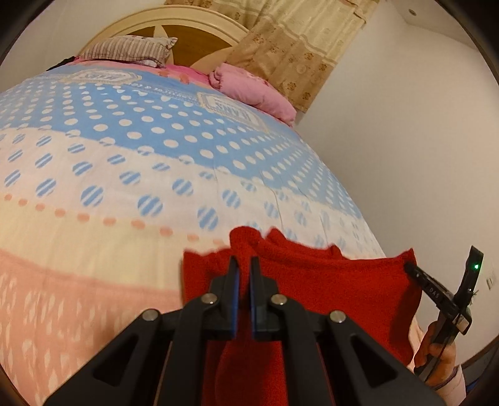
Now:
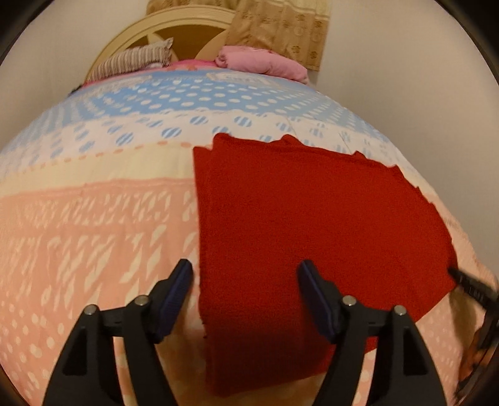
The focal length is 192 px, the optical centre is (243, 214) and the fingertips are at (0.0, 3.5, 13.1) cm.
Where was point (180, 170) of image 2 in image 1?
[160, 278]
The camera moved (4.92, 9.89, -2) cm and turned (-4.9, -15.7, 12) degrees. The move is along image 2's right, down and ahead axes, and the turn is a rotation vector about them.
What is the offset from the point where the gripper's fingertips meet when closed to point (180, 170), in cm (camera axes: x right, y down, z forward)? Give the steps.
Same point in image 1: (160, 278)
Lens distortion: too large to triangulate
Depth by eye: about 18.8 cm
Right of the camera: about -6.6 cm
Down from the camera: about -4.5 cm
Offset = (right, down, depth) - fingertips = (-6.6, -4.5, 18.8) - (0.0, 3.5, 13.1) = (-6.6, -8.0, 5.7) cm
Between the fingers? no
